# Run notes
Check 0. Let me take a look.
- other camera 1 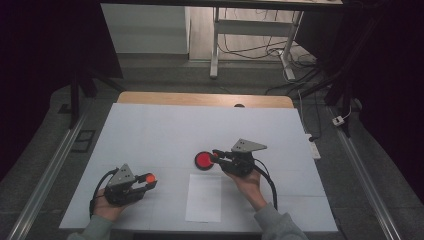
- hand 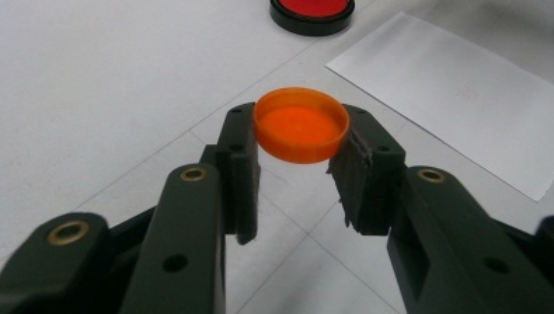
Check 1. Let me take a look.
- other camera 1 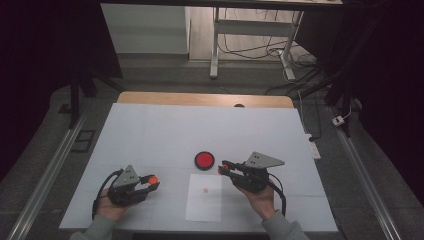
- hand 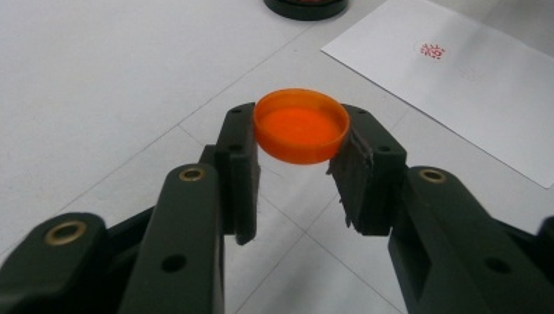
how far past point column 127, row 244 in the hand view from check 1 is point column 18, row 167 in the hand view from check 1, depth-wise about 8.2 centimetres
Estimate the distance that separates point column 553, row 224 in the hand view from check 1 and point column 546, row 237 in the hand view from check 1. about 0.3 centimetres
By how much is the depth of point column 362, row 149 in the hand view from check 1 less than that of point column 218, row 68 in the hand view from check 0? 12.8 centimetres
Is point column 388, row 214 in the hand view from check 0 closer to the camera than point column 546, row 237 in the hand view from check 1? no
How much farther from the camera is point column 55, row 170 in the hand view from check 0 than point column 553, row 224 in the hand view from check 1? 9.7 centimetres
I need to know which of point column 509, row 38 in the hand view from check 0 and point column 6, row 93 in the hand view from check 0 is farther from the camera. point column 509, row 38 in the hand view from check 0
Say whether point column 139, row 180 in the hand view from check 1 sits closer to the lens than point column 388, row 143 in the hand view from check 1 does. no
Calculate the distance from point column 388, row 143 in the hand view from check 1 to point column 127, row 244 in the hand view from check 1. about 7.0 centimetres
